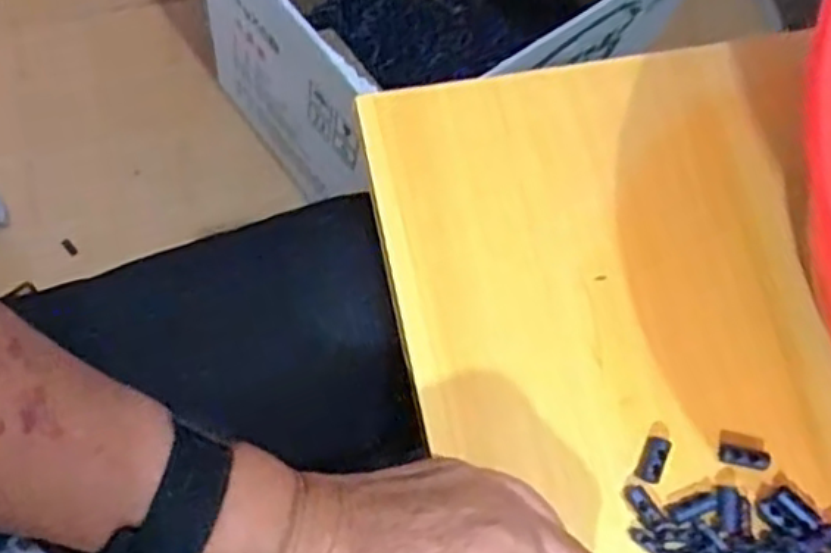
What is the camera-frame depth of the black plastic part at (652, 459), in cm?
35.2
